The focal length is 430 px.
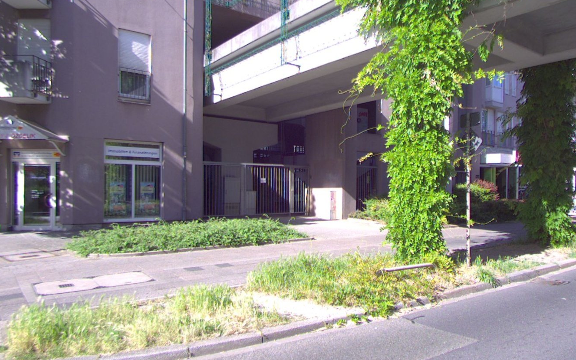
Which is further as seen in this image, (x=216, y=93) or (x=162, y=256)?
(x=216, y=93)

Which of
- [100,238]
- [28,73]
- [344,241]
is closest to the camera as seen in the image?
[100,238]

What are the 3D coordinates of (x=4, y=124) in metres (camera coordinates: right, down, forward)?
(-8.07, -1.52, 12.64)

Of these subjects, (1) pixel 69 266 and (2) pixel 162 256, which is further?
(2) pixel 162 256

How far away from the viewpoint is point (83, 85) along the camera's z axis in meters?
13.7

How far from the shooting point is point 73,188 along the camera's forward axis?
13.5m

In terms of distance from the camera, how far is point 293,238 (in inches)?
430

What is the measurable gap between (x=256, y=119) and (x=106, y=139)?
761 centimetres

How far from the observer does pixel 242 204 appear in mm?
17117

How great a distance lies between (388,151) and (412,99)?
1071 mm

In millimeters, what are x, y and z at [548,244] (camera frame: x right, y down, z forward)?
(6764, 1612, 10905)

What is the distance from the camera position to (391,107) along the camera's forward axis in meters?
8.16

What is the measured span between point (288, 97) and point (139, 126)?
6.07 m

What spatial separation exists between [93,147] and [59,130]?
105 centimetres

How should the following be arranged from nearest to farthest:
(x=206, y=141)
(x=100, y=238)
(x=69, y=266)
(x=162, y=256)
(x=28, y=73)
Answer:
(x=69, y=266) → (x=162, y=256) → (x=100, y=238) → (x=28, y=73) → (x=206, y=141)

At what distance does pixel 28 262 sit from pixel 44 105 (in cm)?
713

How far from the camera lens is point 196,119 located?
1582 centimetres

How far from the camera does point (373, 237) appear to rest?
38.4ft

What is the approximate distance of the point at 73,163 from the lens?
13488 millimetres

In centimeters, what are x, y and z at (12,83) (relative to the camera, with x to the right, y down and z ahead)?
(-772, -262, 1249)

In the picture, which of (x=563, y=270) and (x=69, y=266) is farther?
(x=563, y=270)

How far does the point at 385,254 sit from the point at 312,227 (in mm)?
6049

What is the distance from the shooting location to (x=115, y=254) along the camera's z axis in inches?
337
